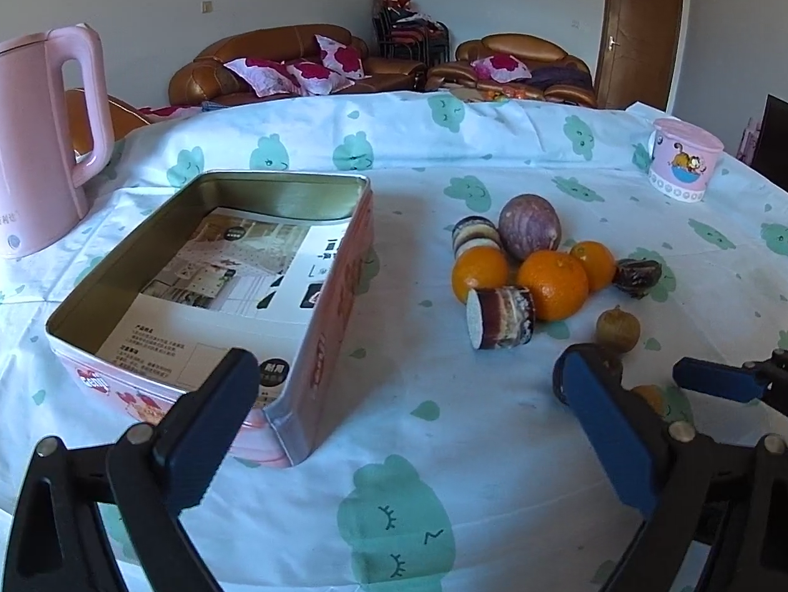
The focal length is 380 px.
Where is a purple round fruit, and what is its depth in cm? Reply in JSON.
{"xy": [527, 224], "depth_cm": 24.8}
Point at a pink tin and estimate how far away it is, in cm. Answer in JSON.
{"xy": [687, 154], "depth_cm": 36.0}
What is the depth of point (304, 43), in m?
2.649
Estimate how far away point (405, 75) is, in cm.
304.5
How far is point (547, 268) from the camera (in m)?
0.215
